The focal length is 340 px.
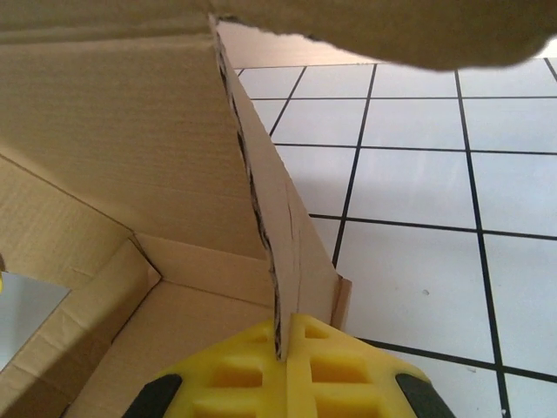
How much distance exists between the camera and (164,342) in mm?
218

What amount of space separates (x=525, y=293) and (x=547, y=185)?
110mm

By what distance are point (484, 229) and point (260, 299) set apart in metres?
0.172

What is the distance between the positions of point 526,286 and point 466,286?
0.035 meters

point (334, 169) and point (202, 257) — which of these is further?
point (334, 169)

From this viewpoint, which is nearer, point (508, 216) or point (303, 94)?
point (508, 216)

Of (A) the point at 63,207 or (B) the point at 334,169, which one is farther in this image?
(B) the point at 334,169

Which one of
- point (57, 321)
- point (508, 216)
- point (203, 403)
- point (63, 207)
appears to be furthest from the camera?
point (508, 216)

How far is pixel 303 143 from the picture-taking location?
1.199 ft

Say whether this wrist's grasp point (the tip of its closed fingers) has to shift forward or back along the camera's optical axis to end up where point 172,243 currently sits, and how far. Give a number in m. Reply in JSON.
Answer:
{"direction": "forward", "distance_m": 0.102}

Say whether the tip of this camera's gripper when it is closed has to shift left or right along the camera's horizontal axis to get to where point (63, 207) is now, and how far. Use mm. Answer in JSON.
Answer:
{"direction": "left", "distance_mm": 103}

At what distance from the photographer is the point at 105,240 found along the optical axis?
0.195 meters

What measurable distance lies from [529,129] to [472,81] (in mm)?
108

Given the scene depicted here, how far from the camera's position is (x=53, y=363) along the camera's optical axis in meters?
0.187

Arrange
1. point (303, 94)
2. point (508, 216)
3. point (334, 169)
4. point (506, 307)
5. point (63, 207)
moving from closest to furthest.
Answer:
1. point (63, 207)
2. point (506, 307)
3. point (508, 216)
4. point (334, 169)
5. point (303, 94)

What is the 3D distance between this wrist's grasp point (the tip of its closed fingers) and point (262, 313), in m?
0.133

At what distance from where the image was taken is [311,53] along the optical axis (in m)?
0.491

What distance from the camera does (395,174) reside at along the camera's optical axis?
1.011ft

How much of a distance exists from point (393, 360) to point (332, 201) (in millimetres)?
232

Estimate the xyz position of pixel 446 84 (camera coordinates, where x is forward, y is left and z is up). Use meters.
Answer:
(0.405, -0.199, 0.152)

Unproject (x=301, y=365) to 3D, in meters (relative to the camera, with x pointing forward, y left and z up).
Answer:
(0.067, -0.005, -0.030)

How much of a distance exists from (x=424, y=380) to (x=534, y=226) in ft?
0.801

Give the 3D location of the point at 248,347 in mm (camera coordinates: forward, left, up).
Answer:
(75, 7, -29)

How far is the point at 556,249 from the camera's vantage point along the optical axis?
0.230 meters

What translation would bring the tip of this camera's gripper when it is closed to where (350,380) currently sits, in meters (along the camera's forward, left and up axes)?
(-0.022, -0.013, 0.000)

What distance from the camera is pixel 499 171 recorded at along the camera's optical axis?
0.290 metres

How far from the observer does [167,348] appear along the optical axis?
0.707 ft
